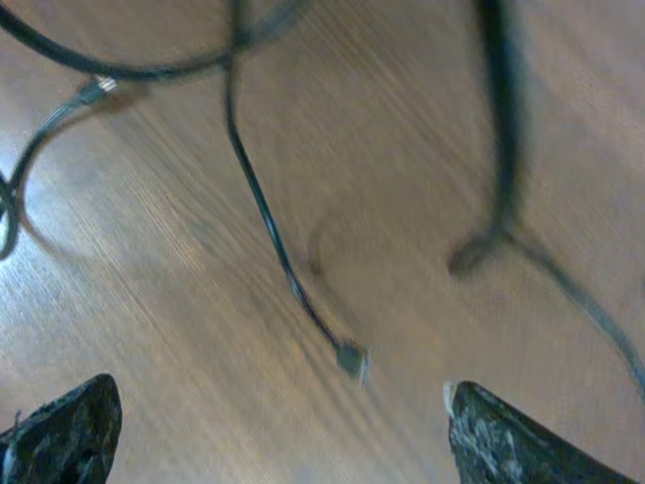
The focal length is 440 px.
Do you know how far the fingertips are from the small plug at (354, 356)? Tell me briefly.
The distance from the fingertips to the small plug at (354, 356) is 21 cm.

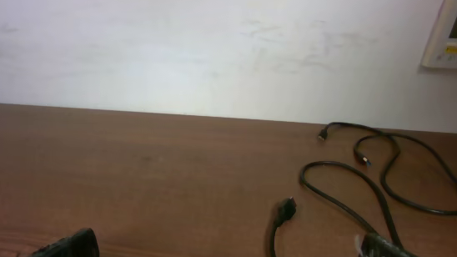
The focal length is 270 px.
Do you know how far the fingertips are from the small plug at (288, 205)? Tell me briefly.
The distance from the fingertips to the small plug at (288, 205) is 28 cm.

